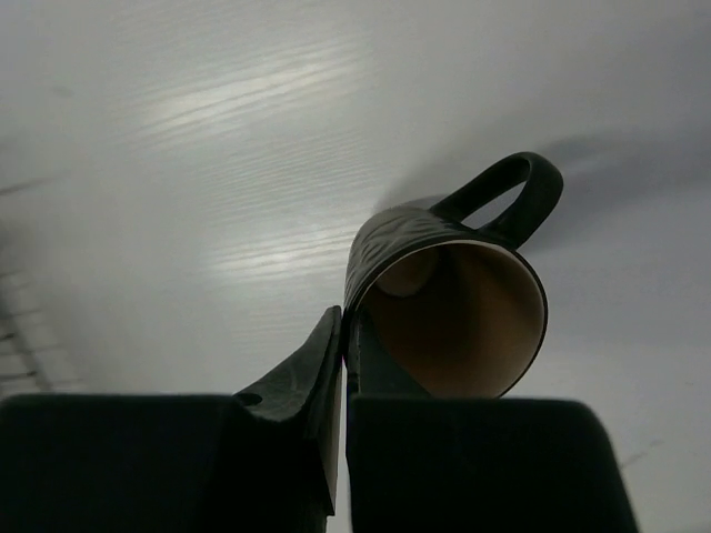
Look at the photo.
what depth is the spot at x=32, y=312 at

It's about 286 millimetres away.

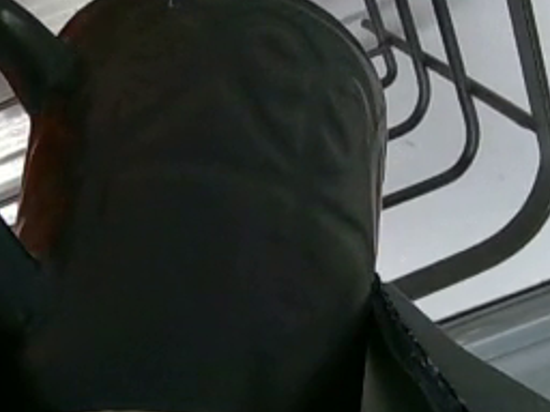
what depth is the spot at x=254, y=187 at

It's about 118 millimetres away.

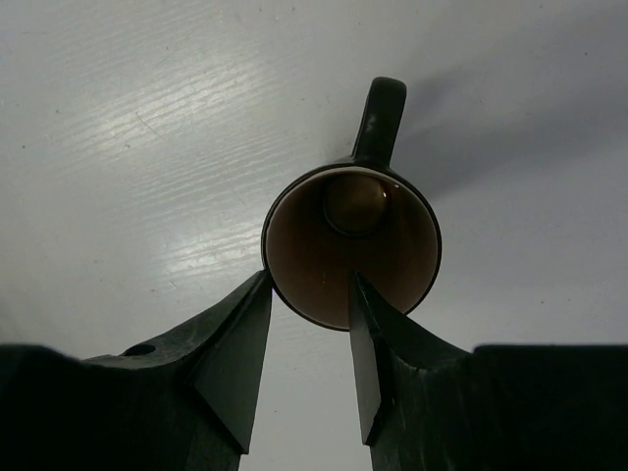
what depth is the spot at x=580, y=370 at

It's about 32 millimetres away.

